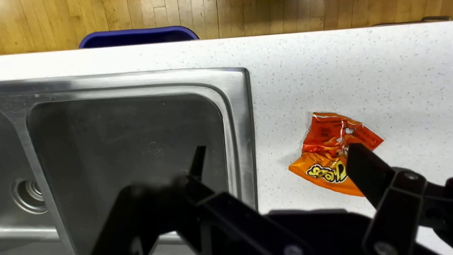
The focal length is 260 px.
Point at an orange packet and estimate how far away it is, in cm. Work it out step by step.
Position in the image: (335, 131)
Opposite edges: (323, 187), (349, 117)
Apparent size = √((349 - 323)² + (187 - 117)²) = 75 px
Actual size ≈ 11.5 cm
Depth = focal length · actual size / apparent size = 260 · 11.5 / 75 = 39.9 cm
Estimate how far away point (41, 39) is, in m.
1.308
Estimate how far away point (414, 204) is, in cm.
8.8
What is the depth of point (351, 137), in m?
0.387
